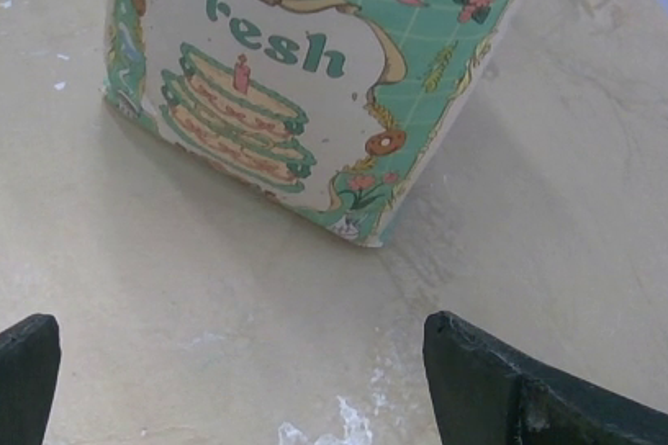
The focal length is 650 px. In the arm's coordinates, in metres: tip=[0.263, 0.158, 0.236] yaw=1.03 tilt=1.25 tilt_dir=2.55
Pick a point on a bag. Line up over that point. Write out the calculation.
Bag: at (254, 69)
Spot straight below the gripper: (179, 422)
Offset right in the picture ≈ 0.022 m
Offset up in the picture ≈ 0.148 m
Picture right, in the arm's axes = (cos(yaw), sin(yaw)) = (cos(1.03), sin(1.03)) = (0.515, 0.857)
Picture up, in the arm's axes = (-sin(yaw), cos(yaw)) = (-0.857, 0.515)
Move = offset right * picture right + offset up * picture up = 0.022 * (0.515, 0.857) + 0.148 * (-0.857, 0.515) = (-0.116, 0.095) m
Goal = tip + move = (0.263, 0.158) + (-0.116, 0.095) = (0.147, 0.253) m
Length of the move = sqrt((-0.116)^2 + 0.095^2) = 0.150 m
Lined up before the move (within 0.02 m)? 0.150 >= 0.02, so no
